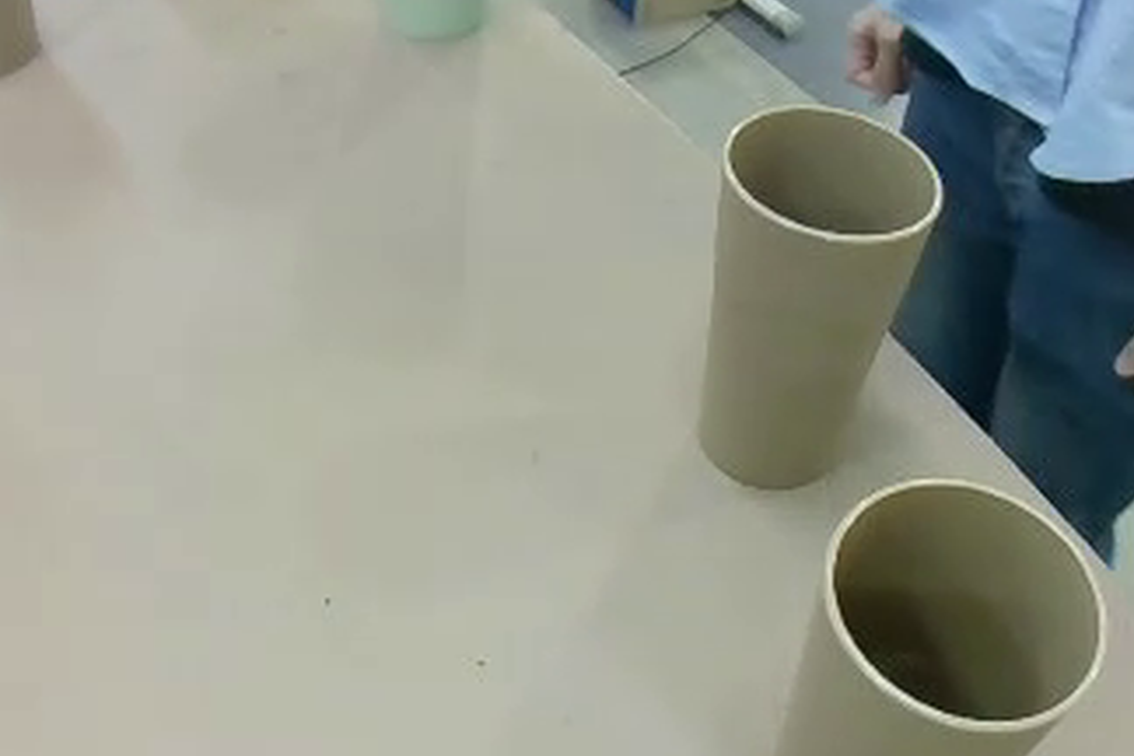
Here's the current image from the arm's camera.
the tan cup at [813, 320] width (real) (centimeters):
7.3
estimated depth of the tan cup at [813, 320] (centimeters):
47.0
